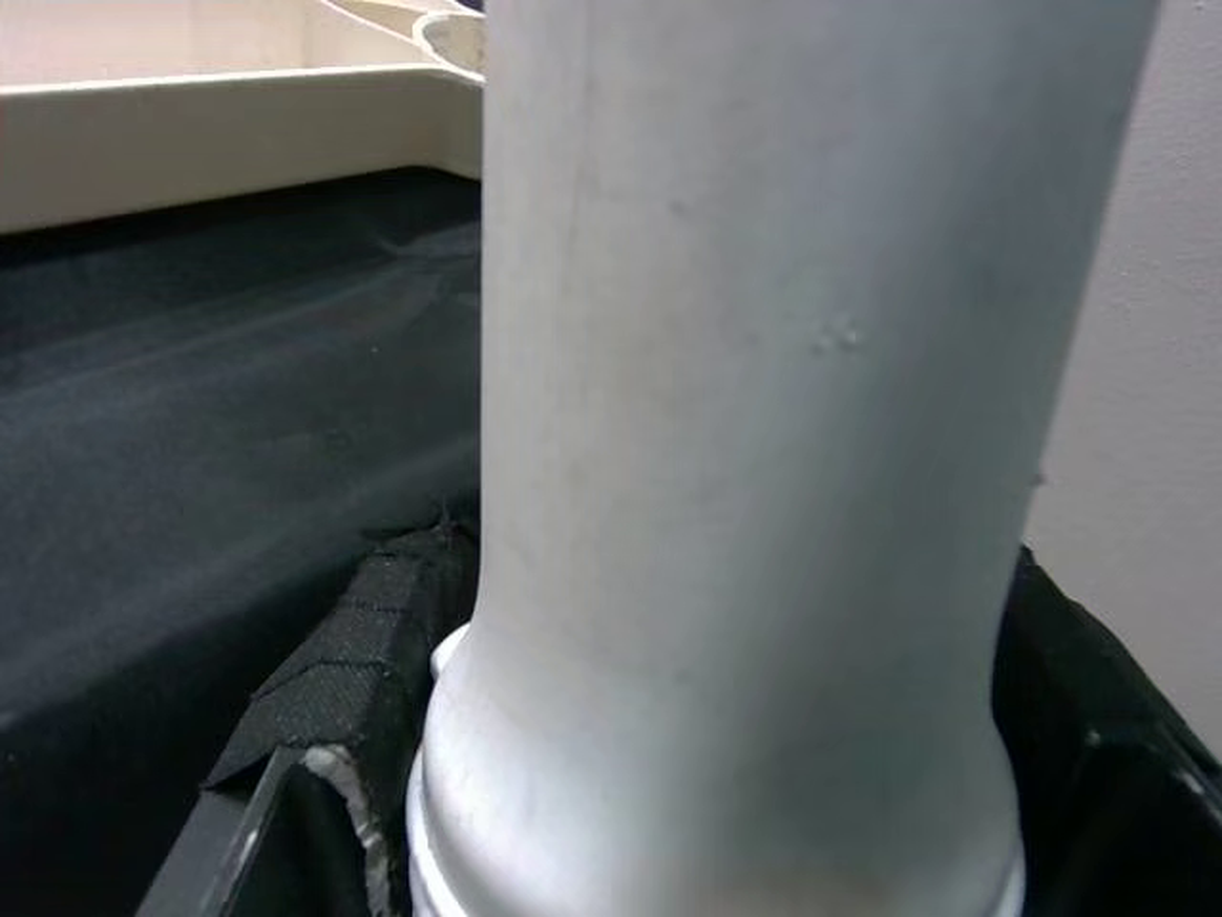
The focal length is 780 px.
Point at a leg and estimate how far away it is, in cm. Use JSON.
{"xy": [764, 480], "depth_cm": 5.0}
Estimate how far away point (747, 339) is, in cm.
4.7
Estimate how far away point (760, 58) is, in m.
0.041
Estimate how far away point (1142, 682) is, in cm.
6.6
